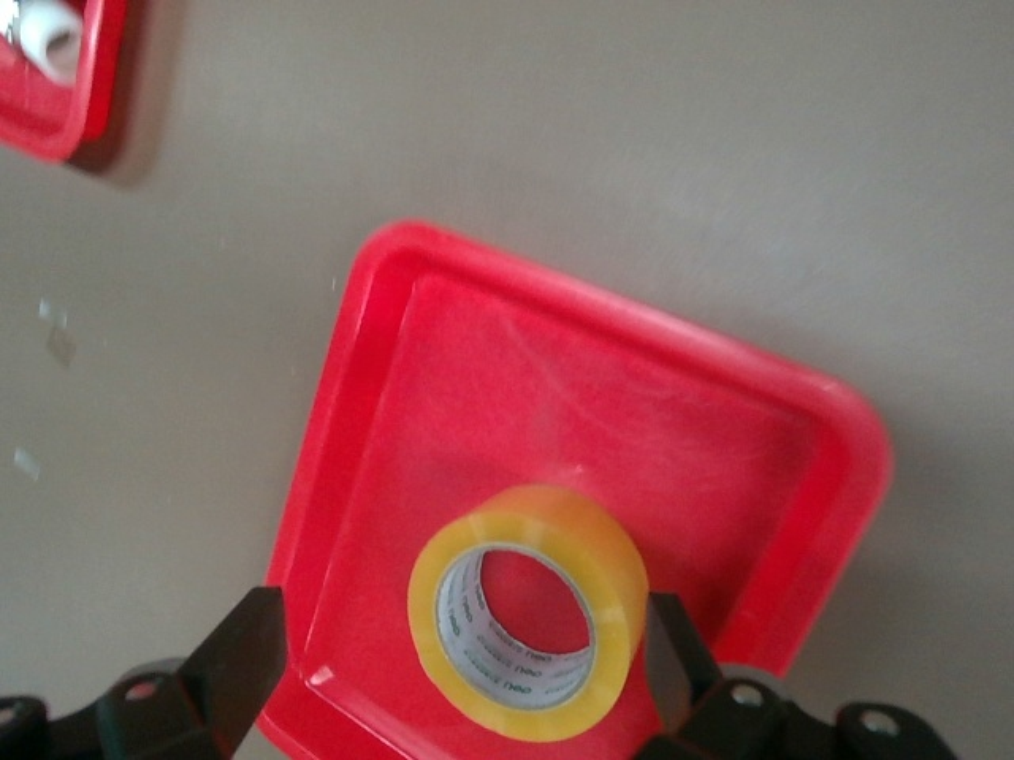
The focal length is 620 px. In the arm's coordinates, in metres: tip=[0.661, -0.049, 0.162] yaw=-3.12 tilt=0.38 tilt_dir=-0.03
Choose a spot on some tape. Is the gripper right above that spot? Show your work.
Tape: at (547, 524)
Where the gripper would land: (602, 470)
Offset right in the picture ≈ -0.014 m
Offset up in the picture ≈ -0.016 m
Picture right, in the arm's axes = (cos(yaw), sin(yaw)) = (cos(-3.12), sin(-3.12)) = (-1.000, -0.022)
Picture up, in the arm's axes = (-sin(yaw), cos(yaw)) = (0.022, -1.000)
Move = offset right × picture right + offset up × picture up = -0.014 × (-1.000, -0.022) + (-0.016) × (0.022, -1.000) = (0.014, 0.016) m
Target = tip + move = (0.661, -0.049) + (0.014, 0.016) = (0.675, -0.033) m
Length of the move = √(0.014² + 0.016²) = 0.021 m
Lined up (within 0.02 m)? 0.021 ≥ 0.02, so no
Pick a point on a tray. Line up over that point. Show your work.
Tray: at (523, 382)
Where the gripper would land: (602, 470)
Offset right in the picture ≈ -0.041 m
Offset up in the picture ≈ 0.044 m
Picture right, in the arm's axes = (cos(yaw), sin(yaw)) = (cos(-3.12), sin(-3.12)) = (-1.000, -0.022)
Picture up, in the arm's axes = (-sin(yaw), cos(yaw)) = (0.022, -1.000)
Move = offset right × picture right + offset up × picture up = -0.041 × (-1.000, -0.022) + 0.044 × (0.022, -1.000) = (0.042, -0.043) m
Target = tip + move = (0.661, -0.049) + (0.042, -0.043) = (0.703, -0.092) m
Length of the move = √(0.042² + (-0.043)²) = 0.060 m
Lined up before moving (within 0.02 m)? 0.060 ≥ 0.02, so no
